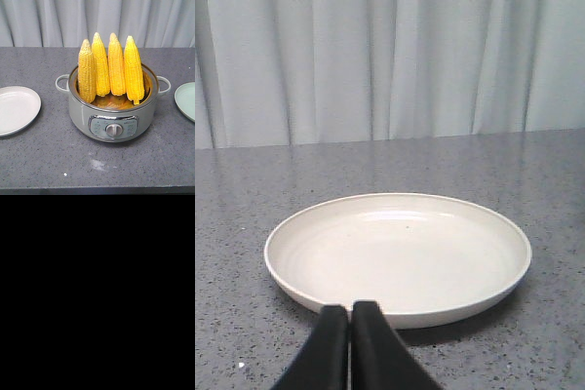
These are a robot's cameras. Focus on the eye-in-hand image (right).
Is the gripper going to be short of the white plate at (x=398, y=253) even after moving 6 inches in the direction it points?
Yes.

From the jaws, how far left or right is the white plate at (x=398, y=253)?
1.8 inches to the right.

